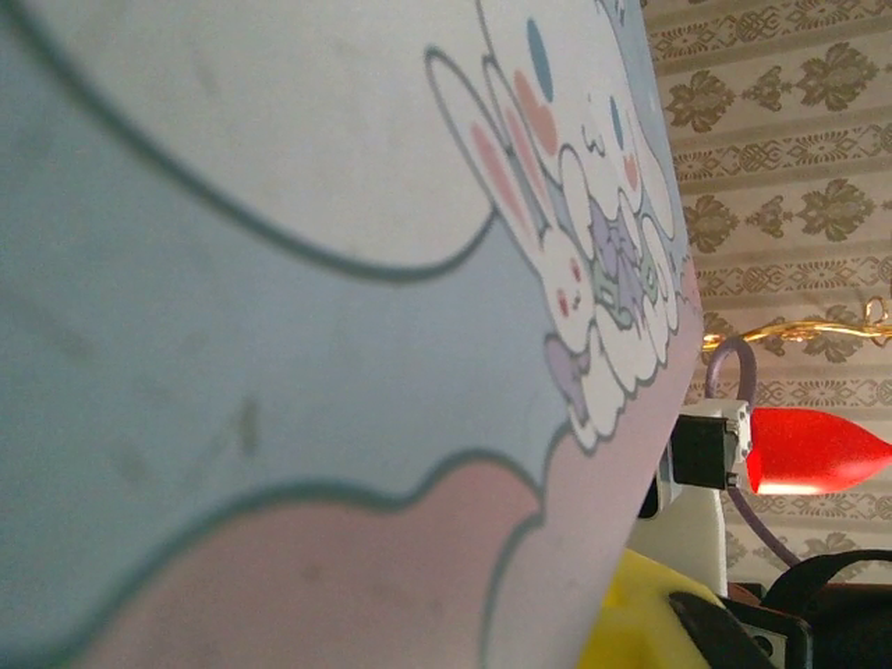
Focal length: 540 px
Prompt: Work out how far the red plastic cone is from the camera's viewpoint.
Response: roughly 482 millimetres

